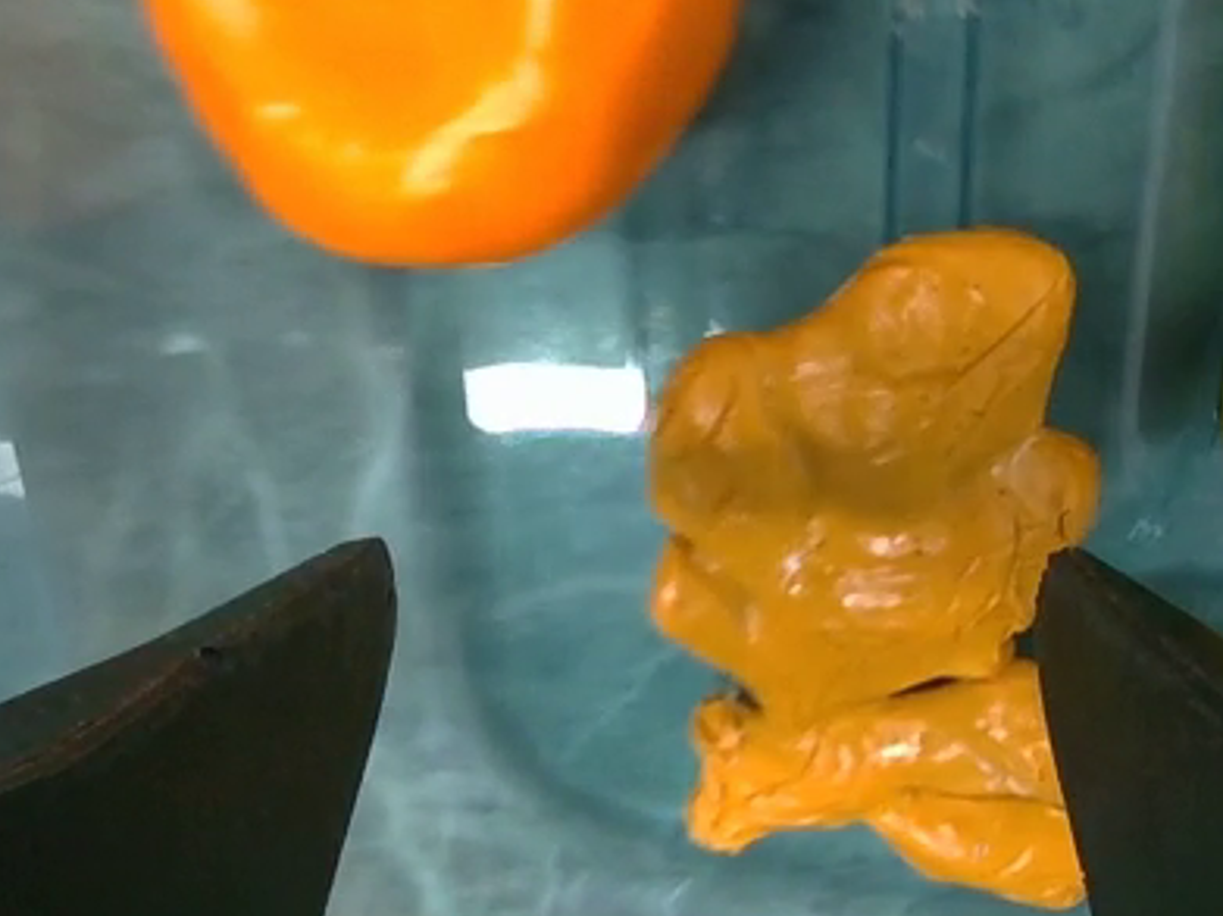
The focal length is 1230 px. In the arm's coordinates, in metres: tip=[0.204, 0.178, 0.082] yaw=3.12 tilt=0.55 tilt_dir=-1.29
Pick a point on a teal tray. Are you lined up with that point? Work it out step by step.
Teal tray: at (39, 464)
Where the gripper would land: (761, 466)
Gap right in the picture ≈ -0.155 m
Gap up in the picture ≈ -0.023 m
Picture right, in the arm's axes = (cos(yaw), sin(yaw)) = (cos(3.12), sin(3.12)) = (-1.000, 0.022)
Picture up, in the arm's axes = (-sin(yaw), cos(yaw)) = (-0.022, -1.000)
Move = gap right × picture right + gap up × picture up = -0.155 × (-1.000, 0.022) + (-0.023) × (-0.022, -1.000) = (0.156, 0.020) m
Target = tip + move = (0.204, 0.178) + (0.156, 0.020) = (0.360, 0.198) m
Length of the move = √(0.156² + 0.020²) = 0.157 m
Lined up (within 0.02 m)? 0.157 ≥ 0.02, so no
